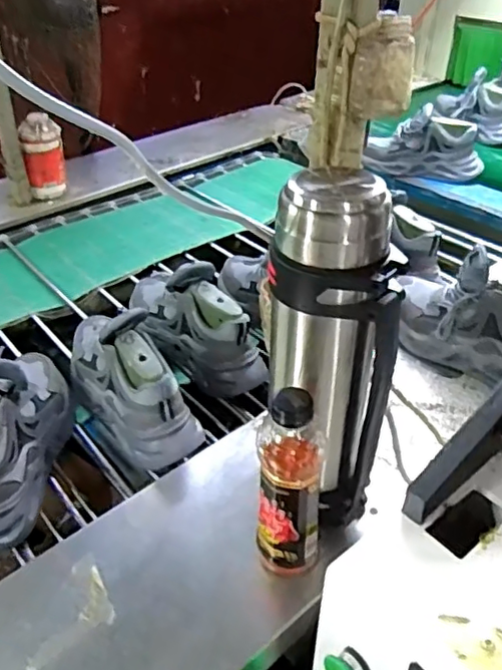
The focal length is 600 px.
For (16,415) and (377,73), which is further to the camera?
(16,415)

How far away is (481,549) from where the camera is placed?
53.6 cm

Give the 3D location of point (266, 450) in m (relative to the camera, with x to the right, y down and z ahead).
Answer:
(0.014, 0.111, 0.592)

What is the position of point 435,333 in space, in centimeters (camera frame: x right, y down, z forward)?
(27.7, -0.4, 92.2)

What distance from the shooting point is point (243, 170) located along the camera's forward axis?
1.630 m

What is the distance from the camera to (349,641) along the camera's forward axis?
1.769 ft

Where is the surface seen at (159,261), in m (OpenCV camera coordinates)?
(-0.186, -0.151, 1.214)

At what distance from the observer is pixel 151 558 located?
67.5cm

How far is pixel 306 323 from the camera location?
597 millimetres

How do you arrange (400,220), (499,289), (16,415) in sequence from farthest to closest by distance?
(400,220) → (499,289) → (16,415)

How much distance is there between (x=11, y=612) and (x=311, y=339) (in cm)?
41.3

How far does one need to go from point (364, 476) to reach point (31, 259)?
0.843m

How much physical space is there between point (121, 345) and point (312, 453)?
33.2 cm

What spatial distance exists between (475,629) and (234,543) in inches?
10.98

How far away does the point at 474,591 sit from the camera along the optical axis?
1.659ft

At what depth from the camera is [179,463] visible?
80.0cm

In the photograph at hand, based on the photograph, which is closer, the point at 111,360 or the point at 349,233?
the point at 349,233

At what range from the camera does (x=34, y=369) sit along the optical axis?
2.784ft

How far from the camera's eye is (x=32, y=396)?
0.801 meters

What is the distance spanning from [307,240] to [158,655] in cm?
42.2

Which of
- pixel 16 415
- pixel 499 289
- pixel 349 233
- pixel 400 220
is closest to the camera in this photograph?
pixel 349 233

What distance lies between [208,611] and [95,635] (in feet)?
0.375

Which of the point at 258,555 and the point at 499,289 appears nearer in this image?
the point at 258,555
